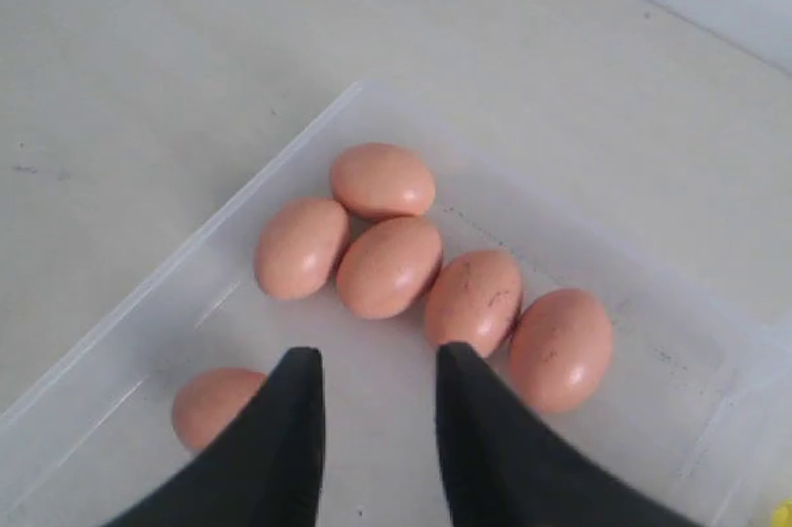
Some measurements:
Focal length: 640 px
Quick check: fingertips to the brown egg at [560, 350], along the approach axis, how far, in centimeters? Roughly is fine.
14 centimeters
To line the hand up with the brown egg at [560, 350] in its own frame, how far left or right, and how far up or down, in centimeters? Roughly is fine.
right by 8 centimeters, down by 8 centimeters
